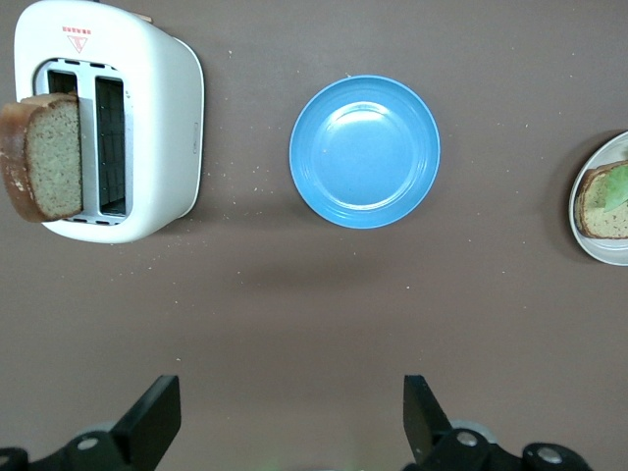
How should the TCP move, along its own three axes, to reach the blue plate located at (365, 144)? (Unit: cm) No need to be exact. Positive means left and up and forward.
-7, +16, +36
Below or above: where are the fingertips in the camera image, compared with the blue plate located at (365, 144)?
Below
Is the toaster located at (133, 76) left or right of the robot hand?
left
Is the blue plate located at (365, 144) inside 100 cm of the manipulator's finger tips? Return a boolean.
True
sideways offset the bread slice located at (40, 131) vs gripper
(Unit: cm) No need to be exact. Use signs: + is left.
+21
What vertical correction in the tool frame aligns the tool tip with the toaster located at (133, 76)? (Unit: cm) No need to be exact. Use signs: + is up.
+19
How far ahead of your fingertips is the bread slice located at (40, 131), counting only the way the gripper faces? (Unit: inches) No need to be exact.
6
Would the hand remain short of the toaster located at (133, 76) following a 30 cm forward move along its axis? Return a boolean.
False
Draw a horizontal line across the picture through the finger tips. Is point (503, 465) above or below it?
Below
